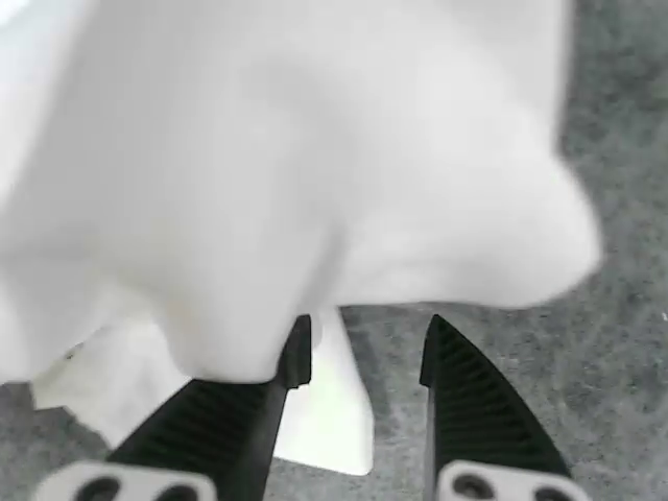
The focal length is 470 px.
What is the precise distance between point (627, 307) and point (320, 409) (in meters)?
0.116

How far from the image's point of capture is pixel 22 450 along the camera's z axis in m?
0.195

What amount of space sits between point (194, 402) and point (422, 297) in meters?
0.085

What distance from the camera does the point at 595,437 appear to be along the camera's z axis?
18.9 cm

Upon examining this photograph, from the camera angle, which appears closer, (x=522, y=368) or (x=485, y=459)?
(x=485, y=459)

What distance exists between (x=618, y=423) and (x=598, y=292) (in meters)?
0.063

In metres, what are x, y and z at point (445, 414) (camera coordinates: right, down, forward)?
(0.020, 0.032, 0.092)

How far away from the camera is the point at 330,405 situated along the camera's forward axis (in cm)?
18.0

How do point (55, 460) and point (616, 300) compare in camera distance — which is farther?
point (55, 460)

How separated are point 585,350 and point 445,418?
0.105 meters

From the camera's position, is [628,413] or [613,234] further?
[628,413]

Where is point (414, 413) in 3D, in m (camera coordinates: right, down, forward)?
(0.028, 0.064, 0.184)

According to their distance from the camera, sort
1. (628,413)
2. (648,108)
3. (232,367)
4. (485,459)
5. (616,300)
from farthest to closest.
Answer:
(628,413)
(616,300)
(648,108)
(232,367)
(485,459)

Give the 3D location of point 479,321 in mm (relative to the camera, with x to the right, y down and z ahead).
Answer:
(48, 25, 166)

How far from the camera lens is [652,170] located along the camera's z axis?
0.144 m

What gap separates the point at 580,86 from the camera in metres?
0.134

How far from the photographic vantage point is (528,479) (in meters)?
0.075

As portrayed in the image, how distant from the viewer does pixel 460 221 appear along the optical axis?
141mm

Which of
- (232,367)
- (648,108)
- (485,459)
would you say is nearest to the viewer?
(485,459)

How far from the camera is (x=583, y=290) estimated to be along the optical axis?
161mm

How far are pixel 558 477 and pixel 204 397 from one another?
0.218 feet

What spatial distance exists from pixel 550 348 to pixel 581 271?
32mm

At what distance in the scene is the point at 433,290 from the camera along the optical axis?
0.154 m
